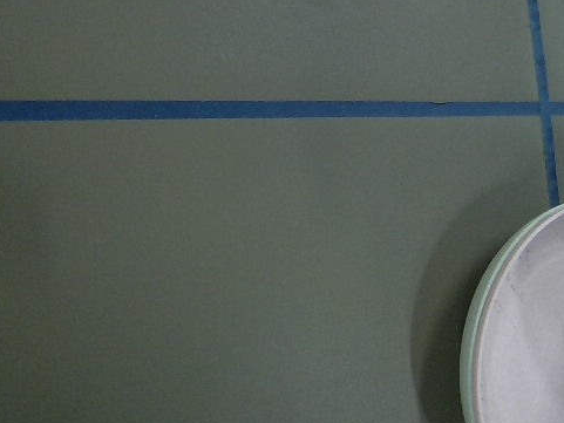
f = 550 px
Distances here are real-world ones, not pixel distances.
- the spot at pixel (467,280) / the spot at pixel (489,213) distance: 4.8 cm
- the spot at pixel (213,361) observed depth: 29.1 cm
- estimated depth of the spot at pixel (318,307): 31.6 cm
